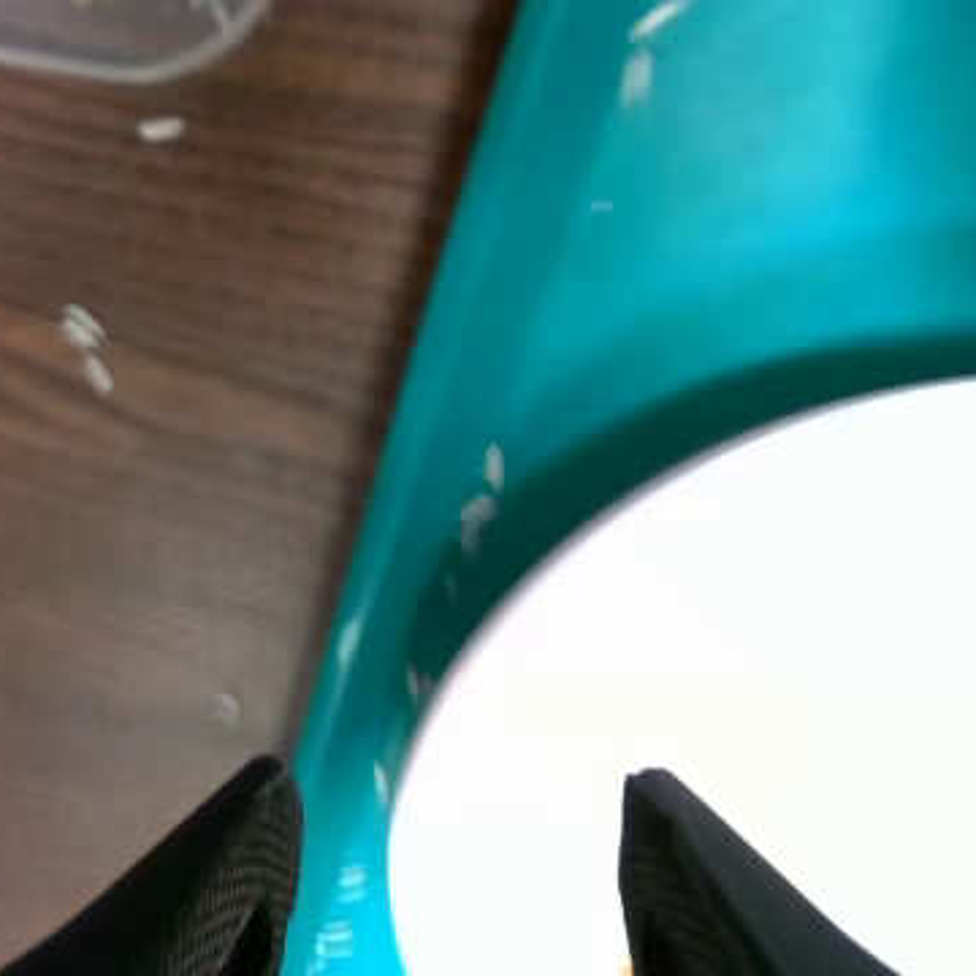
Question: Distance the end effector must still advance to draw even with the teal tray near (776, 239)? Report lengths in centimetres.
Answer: 6.5 centimetres

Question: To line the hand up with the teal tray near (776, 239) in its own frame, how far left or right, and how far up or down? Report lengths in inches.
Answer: 1.9 inches to the right / 1.9 inches up

